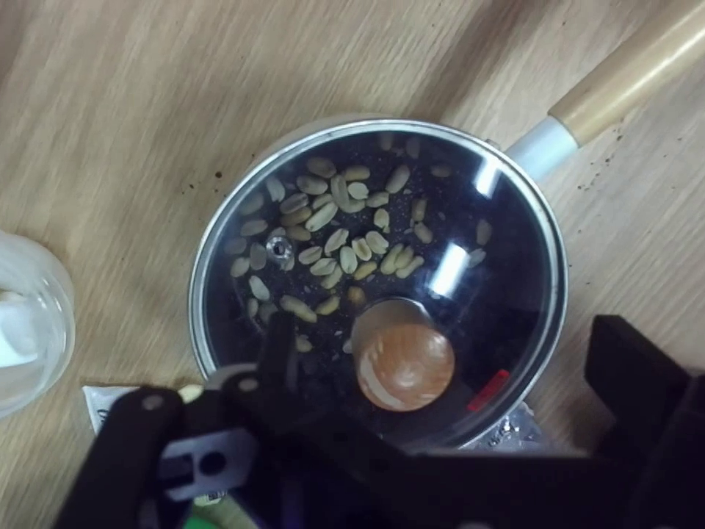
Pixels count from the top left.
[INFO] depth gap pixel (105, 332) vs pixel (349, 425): 0.218 m
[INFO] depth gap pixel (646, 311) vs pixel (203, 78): 0.083 m
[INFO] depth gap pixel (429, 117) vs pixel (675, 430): 0.199 m
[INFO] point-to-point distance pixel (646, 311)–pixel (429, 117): 0.197 m
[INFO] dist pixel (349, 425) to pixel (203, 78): 0.229 m
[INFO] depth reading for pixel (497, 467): 0.093 m
